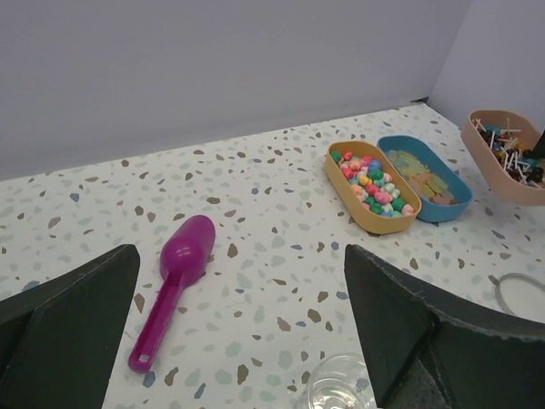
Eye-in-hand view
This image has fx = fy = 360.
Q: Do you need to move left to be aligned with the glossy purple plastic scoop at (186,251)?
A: yes
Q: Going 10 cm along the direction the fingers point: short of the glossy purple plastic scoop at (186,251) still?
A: yes
